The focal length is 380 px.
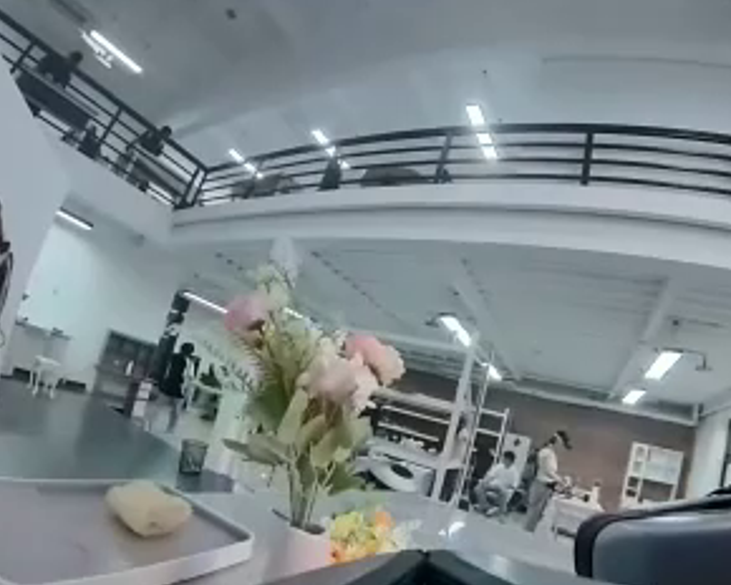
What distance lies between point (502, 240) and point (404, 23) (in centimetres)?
359.6

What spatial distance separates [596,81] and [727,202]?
7.799 ft

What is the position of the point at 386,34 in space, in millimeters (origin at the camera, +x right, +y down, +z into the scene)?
(196, -3409, 4709)

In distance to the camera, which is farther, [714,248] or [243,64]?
[243,64]

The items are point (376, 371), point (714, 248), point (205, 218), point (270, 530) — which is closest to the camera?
point (376, 371)

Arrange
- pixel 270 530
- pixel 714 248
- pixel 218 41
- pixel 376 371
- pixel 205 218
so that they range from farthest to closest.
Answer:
pixel 218 41 → pixel 205 218 → pixel 714 248 → pixel 270 530 → pixel 376 371

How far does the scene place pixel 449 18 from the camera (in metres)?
4.167

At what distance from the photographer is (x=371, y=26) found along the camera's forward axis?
4.789m

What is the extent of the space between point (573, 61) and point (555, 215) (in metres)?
2.323

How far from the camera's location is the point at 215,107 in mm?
6663

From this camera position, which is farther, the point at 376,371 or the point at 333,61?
the point at 333,61

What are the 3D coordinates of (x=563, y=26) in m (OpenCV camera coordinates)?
(1.964, -2.938, 3.453)

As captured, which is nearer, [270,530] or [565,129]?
[270,530]

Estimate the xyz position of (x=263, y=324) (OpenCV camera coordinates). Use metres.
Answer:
(-0.088, 0.026, 0.328)

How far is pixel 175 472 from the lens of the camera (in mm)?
2892

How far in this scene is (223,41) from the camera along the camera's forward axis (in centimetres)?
576.2

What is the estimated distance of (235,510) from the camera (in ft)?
1.929

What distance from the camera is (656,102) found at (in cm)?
330.6

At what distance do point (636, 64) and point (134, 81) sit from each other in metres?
8.133

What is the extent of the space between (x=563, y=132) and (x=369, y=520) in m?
3.473

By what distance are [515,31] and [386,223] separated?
2.820 meters

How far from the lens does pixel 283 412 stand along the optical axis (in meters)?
0.310

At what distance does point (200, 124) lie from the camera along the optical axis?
6.896 m
